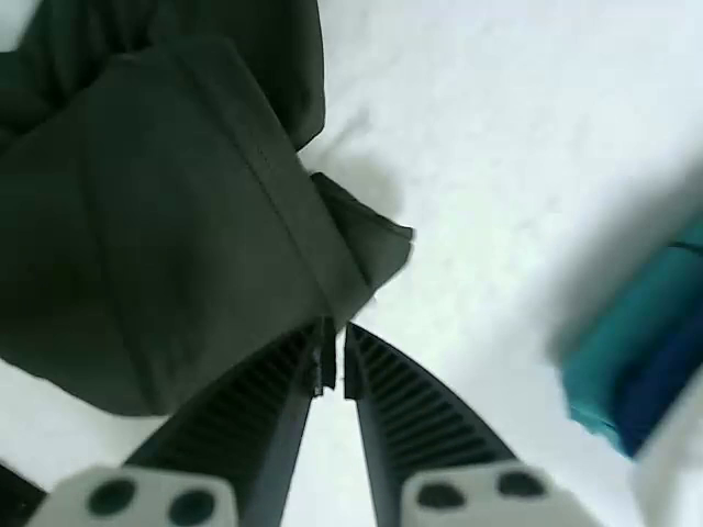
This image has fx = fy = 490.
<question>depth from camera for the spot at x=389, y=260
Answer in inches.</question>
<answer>approx. 8.4in</answer>
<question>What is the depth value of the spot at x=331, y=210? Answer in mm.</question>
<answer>approx. 206mm</answer>
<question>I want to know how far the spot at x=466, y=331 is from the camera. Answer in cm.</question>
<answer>approx. 23.9cm</answer>
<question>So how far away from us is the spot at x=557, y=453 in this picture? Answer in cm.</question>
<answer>approx. 26.4cm</answer>
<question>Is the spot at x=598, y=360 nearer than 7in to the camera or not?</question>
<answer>no</answer>
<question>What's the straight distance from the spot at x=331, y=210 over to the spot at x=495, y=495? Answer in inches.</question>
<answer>approx. 5.8in</answer>
